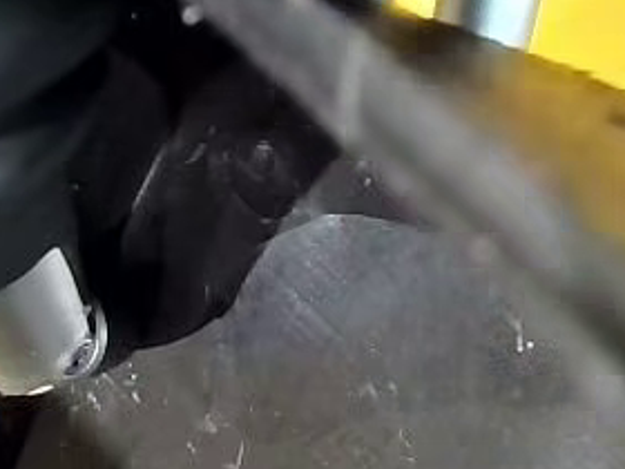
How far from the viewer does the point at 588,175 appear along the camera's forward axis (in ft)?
0.166

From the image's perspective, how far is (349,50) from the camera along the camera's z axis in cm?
6.7

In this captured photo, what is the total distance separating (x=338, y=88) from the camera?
0.066 meters

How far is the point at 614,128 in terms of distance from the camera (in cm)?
5.7

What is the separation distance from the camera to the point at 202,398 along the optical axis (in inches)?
6.92

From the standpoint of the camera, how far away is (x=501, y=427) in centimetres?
10.5

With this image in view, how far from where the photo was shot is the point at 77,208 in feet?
0.260

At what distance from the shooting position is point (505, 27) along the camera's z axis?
11.7cm

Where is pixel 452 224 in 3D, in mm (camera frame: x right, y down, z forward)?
(11, -1, 55)

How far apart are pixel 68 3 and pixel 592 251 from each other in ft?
0.134

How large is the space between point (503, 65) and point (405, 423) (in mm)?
82

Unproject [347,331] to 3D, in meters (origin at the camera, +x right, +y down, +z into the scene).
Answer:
(0.007, 0.019, 0.135)

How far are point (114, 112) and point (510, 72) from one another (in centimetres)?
4.3

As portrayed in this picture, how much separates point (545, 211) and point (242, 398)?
0.122 meters

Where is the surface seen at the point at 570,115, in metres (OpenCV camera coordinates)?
(0.022, -0.010, 0.060)

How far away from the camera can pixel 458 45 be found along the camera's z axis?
0.261 feet
